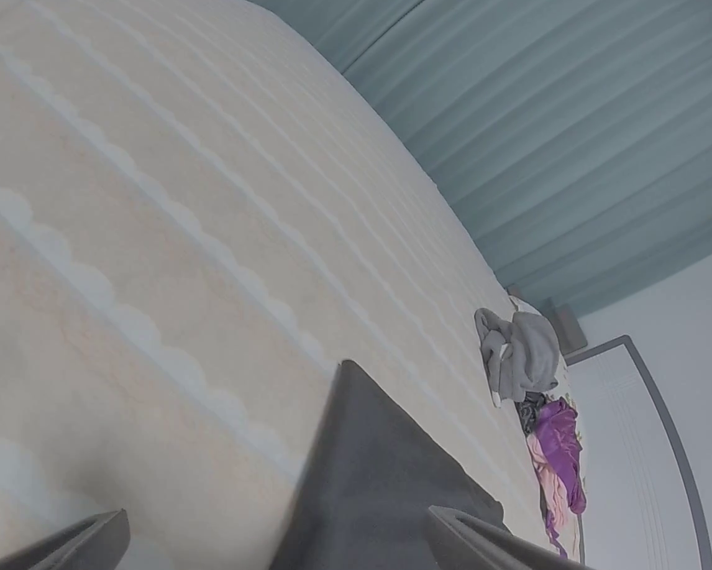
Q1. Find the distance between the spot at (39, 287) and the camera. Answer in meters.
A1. 0.091 m.

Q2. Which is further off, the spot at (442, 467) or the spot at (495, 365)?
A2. The spot at (495, 365).

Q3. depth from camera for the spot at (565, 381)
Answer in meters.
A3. 0.988 m.

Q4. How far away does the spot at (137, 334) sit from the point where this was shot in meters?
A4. 0.118 m.

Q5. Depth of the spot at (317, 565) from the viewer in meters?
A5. 0.112 m.

